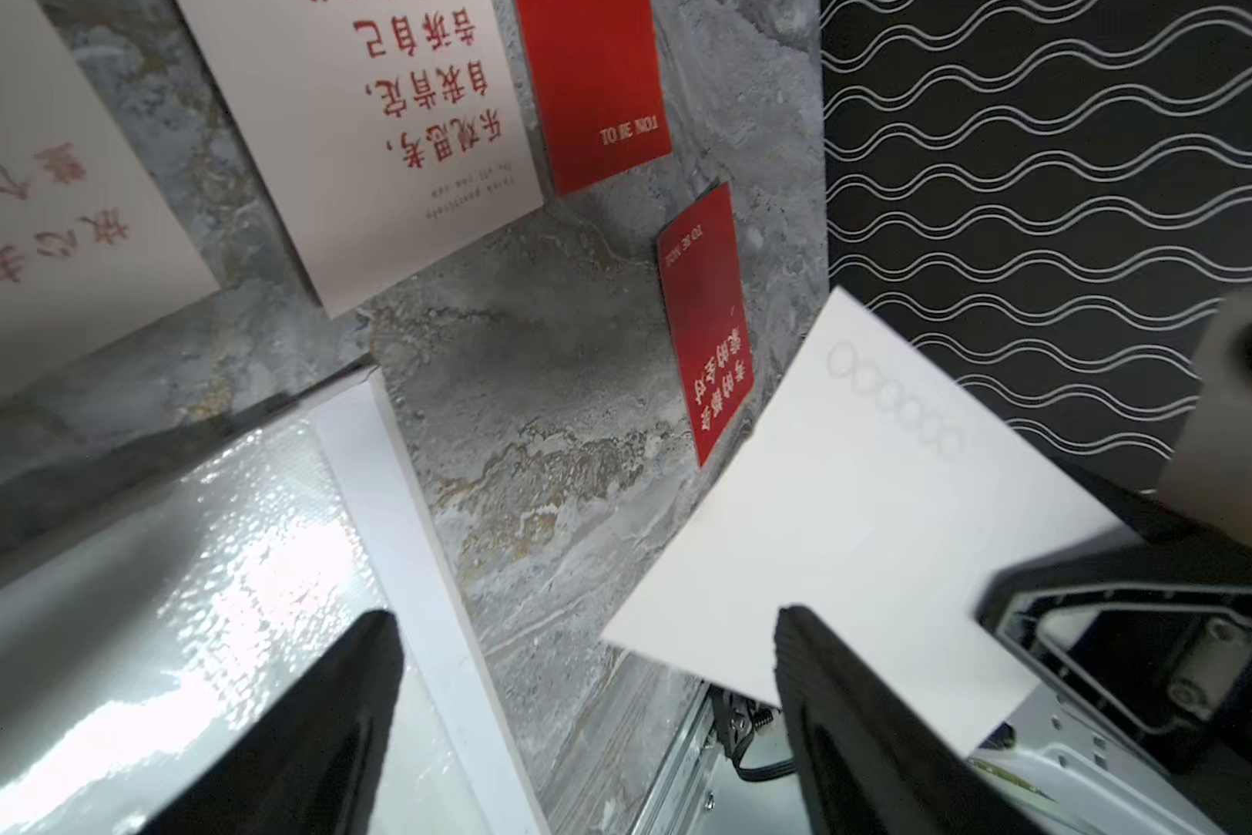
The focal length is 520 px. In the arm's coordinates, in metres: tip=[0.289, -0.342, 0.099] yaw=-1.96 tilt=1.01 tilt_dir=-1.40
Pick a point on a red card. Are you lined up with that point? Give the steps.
Red card: at (693, 246)
Where the gripper would land if lowered straight down: (364, 545)
Error right in the image ≈ 0.200 m
Error up in the image ≈ 0.106 m
Image right, in the arm's axes = (cos(yaw), sin(yaw)) = (cos(-1.96), sin(-1.96)) = (-0.379, -0.925)
Image up, in the arm's axes = (-sin(yaw), cos(yaw)) = (0.925, -0.379)
Move = error right × image right + error up × image up = 0.200 × (-0.379, -0.925) + 0.106 × (0.925, -0.379) = (0.022, -0.225) m
Target = tip + move = (0.289, -0.342) + (0.022, -0.225) = (0.311, -0.567) m
Distance to move = √(0.022² + (-0.225)²) = 0.226 m
Lined up (within 0.02 m)? 0.226 ≥ 0.02, so no
